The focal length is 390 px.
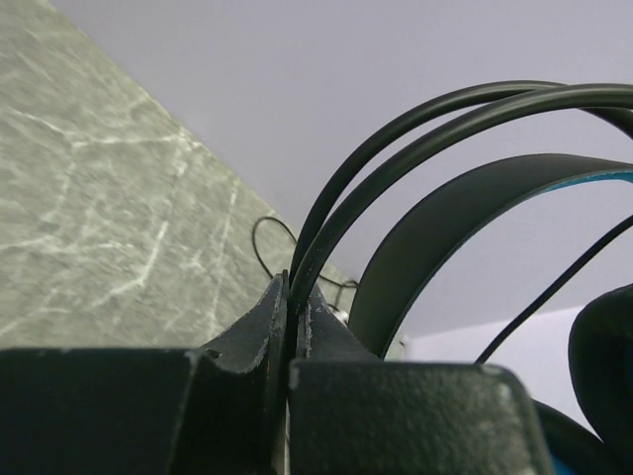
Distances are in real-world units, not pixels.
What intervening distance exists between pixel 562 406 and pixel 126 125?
892 mm

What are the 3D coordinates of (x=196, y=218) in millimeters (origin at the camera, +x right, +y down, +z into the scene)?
(-178, -33, 580)

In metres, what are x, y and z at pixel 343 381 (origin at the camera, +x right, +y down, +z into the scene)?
(0.002, 0.012, 0.032)

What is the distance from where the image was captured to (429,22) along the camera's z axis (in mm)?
448

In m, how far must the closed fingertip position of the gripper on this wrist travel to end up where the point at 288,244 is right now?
0.584

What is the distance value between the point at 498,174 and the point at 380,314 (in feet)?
0.203

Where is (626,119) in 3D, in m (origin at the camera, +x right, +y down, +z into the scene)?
(0.095, -0.037, 0.117)

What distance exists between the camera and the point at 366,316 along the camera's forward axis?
0.456ft

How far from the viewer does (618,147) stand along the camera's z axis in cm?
51.8

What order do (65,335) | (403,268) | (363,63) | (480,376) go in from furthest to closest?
(363,63) > (65,335) > (403,268) > (480,376)

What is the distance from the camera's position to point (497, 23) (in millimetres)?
437

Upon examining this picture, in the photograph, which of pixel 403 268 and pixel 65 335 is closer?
pixel 403 268

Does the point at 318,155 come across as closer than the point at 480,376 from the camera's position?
No

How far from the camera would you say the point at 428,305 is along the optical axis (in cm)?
89.3

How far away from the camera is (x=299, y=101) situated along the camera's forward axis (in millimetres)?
556

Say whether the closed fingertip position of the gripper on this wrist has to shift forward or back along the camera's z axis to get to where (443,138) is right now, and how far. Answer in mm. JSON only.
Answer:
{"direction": "back", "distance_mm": 42}

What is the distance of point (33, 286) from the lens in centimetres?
38.8

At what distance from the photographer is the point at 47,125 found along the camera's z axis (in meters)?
0.449

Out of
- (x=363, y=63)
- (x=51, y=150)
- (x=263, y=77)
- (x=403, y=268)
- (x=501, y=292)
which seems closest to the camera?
(x=403, y=268)

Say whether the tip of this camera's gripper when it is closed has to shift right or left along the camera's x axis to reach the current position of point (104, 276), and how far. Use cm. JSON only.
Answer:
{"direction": "left", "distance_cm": 23.9}

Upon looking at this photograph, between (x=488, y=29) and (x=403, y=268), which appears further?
(x=488, y=29)

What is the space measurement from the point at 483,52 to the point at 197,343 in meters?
0.515

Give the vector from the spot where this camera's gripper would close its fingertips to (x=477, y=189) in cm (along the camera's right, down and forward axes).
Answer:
(6.0, -3.4, -2.1)

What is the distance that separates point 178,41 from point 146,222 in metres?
0.248

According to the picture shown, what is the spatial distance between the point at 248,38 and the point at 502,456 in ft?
1.820

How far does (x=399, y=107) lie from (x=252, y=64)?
0.209 m

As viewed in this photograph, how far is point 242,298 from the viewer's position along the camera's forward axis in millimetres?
602
